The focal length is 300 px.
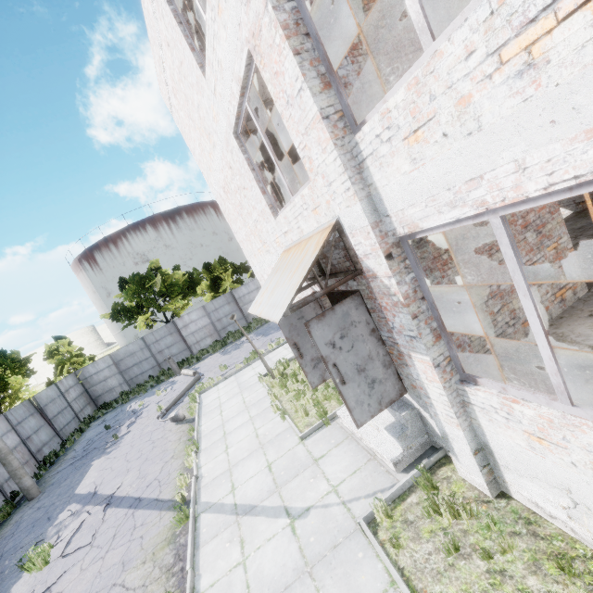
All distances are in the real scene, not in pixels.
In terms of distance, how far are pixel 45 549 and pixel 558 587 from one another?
11.8 metres

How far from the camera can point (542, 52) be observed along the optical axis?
1763 millimetres

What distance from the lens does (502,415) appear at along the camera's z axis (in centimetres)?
361

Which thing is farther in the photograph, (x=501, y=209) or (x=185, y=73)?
(x=185, y=73)

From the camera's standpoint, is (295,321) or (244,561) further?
(295,321)

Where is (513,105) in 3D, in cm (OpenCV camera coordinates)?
(147, -130, 201)

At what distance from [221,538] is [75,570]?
4.47 metres

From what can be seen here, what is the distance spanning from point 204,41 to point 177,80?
1.55m

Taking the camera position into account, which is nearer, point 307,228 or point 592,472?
point 592,472

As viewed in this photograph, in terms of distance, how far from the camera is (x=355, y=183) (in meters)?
3.67

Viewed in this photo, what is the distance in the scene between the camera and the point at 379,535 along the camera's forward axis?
15.2 ft

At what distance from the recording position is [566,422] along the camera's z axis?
2.86 meters

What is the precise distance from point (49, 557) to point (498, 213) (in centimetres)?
1311

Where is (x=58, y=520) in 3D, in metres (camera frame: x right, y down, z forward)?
(-8.02, 7.55, 10.01)

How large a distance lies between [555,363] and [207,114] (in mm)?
9014

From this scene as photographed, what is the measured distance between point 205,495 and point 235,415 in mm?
3626

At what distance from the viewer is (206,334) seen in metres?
27.9

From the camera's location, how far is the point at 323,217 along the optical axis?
201 inches

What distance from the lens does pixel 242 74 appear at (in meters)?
5.16

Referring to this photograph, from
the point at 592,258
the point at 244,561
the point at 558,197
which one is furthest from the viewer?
the point at 592,258

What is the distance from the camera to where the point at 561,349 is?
15.6ft

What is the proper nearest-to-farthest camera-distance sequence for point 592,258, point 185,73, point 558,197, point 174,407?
point 558,197 → point 592,258 → point 185,73 → point 174,407

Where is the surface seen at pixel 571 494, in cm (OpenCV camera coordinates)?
(302, 218, 326)
